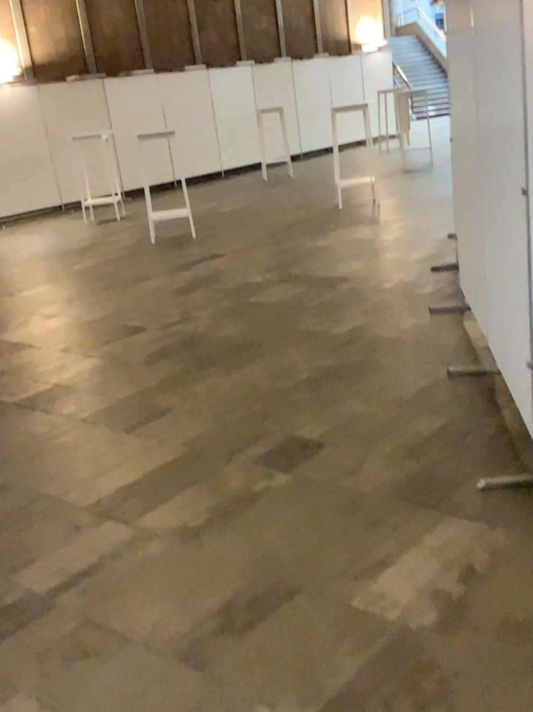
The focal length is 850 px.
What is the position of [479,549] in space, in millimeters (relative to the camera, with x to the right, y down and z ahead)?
(678, 614, 2698)

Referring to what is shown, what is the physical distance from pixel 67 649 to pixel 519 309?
1964mm

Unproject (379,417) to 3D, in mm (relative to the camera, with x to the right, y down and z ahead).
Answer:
(513, 278, 3845)

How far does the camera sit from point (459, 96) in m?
3.67

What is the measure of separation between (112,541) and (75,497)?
1.56 feet

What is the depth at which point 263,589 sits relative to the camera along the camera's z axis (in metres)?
2.62

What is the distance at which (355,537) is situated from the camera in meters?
2.86

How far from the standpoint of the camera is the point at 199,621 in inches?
98.7

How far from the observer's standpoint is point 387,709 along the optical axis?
208cm

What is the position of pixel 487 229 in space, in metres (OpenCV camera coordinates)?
(0.98, -0.56, 3.75)

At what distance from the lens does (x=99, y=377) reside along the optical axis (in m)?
4.66

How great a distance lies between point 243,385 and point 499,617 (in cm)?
222

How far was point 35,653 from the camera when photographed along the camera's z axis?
97.0 inches

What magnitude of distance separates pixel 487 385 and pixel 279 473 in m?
1.24

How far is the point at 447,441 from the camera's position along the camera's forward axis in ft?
11.5

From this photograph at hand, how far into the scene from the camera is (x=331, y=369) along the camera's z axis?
4.45 metres
